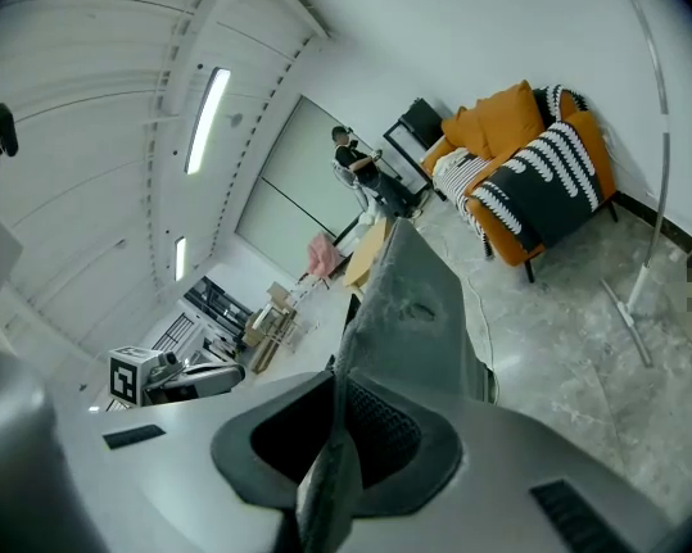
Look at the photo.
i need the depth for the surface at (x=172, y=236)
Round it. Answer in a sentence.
The camera sees the surface at (x=172, y=236) at a depth of 101 in.
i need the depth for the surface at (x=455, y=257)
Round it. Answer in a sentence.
The camera sees the surface at (x=455, y=257) at a depth of 56 in.
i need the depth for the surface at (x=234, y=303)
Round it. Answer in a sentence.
The camera sees the surface at (x=234, y=303) at a depth of 232 in.
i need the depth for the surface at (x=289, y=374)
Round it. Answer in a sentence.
The camera sees the surface at (x=289, y=374) at a depth of 102 in.
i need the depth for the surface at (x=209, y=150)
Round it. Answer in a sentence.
The camera sees the surface at (x=209, y=150) at a depth of 85 in.
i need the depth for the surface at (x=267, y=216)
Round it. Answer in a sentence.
The camera sees the surface at (x=267, y=216) at a depth of 159 in.
